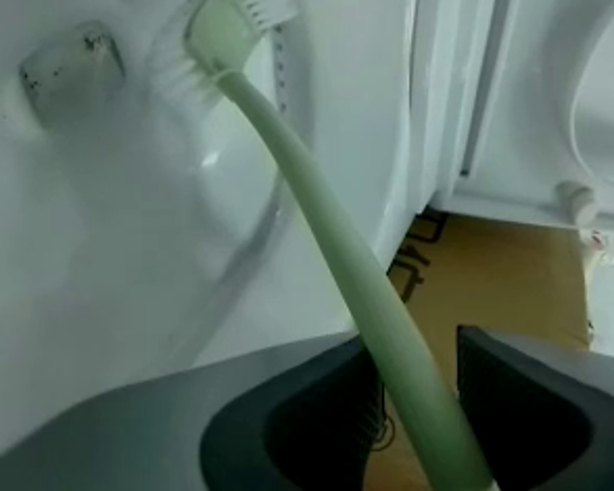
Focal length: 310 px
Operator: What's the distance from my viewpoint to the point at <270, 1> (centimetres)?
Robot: ~17.4 cm
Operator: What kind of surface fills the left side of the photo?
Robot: A glossy white basin-like surface
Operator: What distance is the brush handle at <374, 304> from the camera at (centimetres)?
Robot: ~10.2 cm
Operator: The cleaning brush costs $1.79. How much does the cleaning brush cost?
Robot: The cleaning brush costs $1.79.
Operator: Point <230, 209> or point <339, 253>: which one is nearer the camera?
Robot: Point <339, 253>
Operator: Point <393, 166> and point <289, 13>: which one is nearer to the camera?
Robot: Point <289, 13>
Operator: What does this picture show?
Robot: A gripper is holding a pale green brush against a shiny white fixture.
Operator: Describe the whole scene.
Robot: A gripper with dark jaws holds a long pale green brush, whose head rests against a glossy white basin-like fixture. On the right there is another white fixture, with a brown cardboard-like surface bearing black markings below it.
